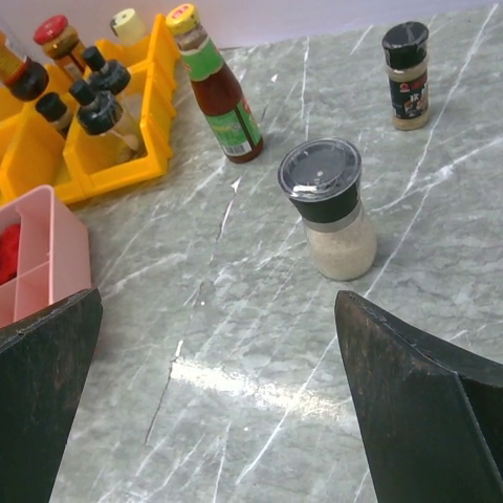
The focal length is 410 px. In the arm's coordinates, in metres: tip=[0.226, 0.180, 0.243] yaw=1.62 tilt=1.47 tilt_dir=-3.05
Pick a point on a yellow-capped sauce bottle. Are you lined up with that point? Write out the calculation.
Yellow-capped sauce bottle: at (218, 93)
Going straight down, the gripper lands at: (341, 423)
Error right in the picture ≈ -0.065 m
Error up in the picture ≈ 0.322 m
Picture right, in the arm's axes = (cos(yaw), sin(yaw)) = (cos(1.62), sin(1.62)) = (-0.049, 0.999)
Picture up, in the arm's axes = (-sin(yaw), cos(yaw)) = (-0.999, -0.049)
Move = error right · picture right + error up · picture up = -0.065 · (-0.049, 0.999) + 0.322 · (-0.999, -0.049) = (-0.318, -0.081) m
Target = tip + move = (0.226, 0.180) + (-0.318, -0.081) = (-0.092, 0.099) m
Distance to move = √((-0.318)² + (-0.081)²) = 0.328 m
Lined up (within 0.02 m)? 0.328 ≥ 0.02, so no
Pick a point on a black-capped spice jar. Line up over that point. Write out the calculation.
Black-capped spice jar: at (405, 42)
Going straight down, the gripper lands at: (341, 423)
Error right in the picture ≈ 0.123 m
Error up in the picture ≈ 0.304 m
Picture right, in the arm's axes = (cos(yaw), sin(yaw)) = (cos(1.62), sin(1.62)) = (-0.049, 0.999)
Picture up, in the arm's axes = (-sin(yaw), cos(yaw)) = (-0.999, -0.049)
Move = error right · picture right + error up · picture up = 0.123 · (-0.049, 0.999) + 0.304 · (-0.999, -0.049) = (-0.310, 0.108) m
Target = tip + move = (0.226, 0.180) + (-0.310, 0.108) = (-0.084, 0.288) m
Distance to move = √((-0.310)² + 0.108²) = 0.328 m
Lined up before the move (within 0.02 m)? 0.328 ≥ 0.02, so no
